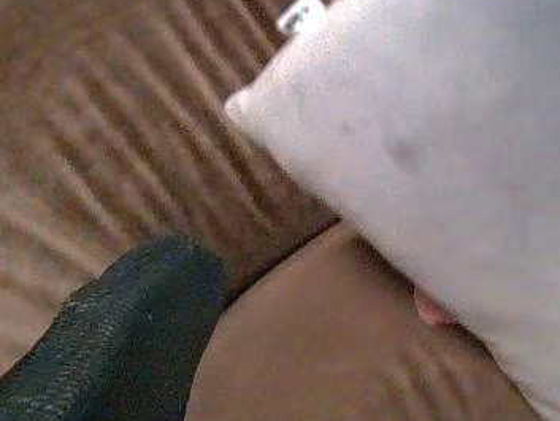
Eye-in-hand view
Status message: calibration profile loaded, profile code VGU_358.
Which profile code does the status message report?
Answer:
VGU_358
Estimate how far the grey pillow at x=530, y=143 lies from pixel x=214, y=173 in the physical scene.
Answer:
38.8 centimetres
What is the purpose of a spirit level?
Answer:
A spirit level is used to check whether a surface is horizontal or vertical.
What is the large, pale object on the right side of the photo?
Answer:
It is a pillow with a small tag near its upper edge.
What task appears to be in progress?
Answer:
Possibly reaching for a pillow
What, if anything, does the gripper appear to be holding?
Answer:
The gripper does not appear to be holding anything.
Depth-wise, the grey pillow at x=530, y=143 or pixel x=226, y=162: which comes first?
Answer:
The grey pillow at x=530, y=143
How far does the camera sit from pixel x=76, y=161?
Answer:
60.3 centimetres
